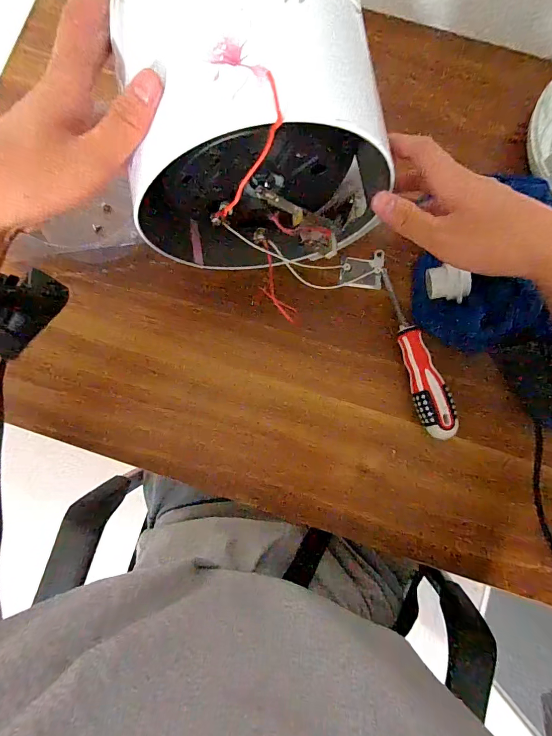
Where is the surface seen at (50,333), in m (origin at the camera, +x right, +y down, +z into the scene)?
(-0.230, -0.035, 0.376)

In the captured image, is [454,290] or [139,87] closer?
[139,87]

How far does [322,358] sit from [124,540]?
0.384m

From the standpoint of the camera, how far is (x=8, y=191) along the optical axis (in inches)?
8.33

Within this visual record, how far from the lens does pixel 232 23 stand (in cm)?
20.1

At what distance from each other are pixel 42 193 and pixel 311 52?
181mm

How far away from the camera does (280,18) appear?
0.674 feet

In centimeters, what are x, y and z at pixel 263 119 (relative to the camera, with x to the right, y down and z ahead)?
(-0.6, -13.7, 19.8)

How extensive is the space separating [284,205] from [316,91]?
0.117 m

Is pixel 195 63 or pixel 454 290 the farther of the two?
pixel 454 290

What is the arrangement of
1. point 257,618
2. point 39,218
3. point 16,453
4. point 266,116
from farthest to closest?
point 16,453, point 257,618, point 39,218, point 266,116

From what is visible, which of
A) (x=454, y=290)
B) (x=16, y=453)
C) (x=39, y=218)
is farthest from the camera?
(x=16, y=453)

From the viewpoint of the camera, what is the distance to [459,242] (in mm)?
256

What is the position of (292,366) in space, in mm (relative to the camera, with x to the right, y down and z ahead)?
(22, -2, 460)

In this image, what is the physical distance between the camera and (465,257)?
0.256m

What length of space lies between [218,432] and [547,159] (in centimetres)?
47.4

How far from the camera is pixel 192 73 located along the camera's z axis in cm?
20.3

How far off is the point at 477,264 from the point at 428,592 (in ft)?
1.632

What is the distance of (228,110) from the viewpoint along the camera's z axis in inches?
7.85

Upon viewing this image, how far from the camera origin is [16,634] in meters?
0.235

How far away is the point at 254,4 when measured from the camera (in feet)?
0.667

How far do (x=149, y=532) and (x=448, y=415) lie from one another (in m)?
0.458

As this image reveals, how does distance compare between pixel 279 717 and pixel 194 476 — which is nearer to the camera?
pixel 279 717
